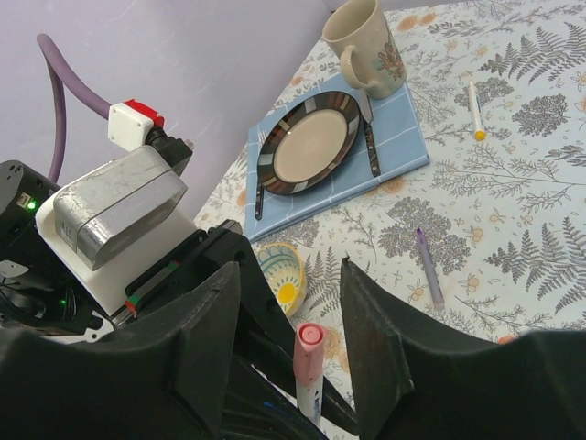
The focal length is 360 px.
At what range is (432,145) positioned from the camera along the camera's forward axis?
1.672 feet

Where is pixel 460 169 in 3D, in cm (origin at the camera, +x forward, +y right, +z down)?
(46.7, 21.7, -7.2)

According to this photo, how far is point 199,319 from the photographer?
0.283ft

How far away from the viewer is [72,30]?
1.966 ft

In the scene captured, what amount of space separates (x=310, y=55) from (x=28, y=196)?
2.554ft

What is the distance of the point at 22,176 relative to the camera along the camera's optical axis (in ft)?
0.581

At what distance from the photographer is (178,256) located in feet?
0.589

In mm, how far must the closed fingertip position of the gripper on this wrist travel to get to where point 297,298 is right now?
338

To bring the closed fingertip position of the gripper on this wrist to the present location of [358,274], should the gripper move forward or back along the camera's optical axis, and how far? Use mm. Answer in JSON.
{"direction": "back", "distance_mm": 25}

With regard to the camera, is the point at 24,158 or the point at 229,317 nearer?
the point at 229,317

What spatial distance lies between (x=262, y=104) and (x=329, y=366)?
62.3cm

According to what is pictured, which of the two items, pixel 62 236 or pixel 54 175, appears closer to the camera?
pixel 62 236

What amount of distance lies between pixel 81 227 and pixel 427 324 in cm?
11.1

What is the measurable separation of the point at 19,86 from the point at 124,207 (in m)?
0.637

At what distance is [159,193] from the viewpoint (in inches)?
5.27

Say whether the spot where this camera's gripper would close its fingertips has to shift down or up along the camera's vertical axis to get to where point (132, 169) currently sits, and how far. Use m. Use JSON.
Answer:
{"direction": "up", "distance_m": 0.039}

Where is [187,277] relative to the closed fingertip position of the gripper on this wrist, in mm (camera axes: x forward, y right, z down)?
(21, -49, 6)

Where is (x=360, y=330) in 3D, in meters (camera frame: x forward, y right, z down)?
(0.103, 0.019, 0.030)

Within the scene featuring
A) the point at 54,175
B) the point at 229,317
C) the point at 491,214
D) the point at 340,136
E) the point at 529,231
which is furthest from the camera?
the point at 340,136

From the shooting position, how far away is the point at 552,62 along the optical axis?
456 mm

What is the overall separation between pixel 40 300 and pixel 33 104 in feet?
1.702

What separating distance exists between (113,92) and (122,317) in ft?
2.090

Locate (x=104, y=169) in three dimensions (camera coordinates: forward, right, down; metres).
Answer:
(0.128, -0.068, -0.020)

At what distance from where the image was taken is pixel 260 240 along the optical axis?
638mm

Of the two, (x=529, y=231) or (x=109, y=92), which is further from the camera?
(x=109, y=92)

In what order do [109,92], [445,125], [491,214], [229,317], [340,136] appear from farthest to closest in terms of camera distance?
1. [109,92]
2. [340,136]
3. [445,125]
4. [491,214]
5. [229,317]

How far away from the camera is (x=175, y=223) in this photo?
0.588 ft
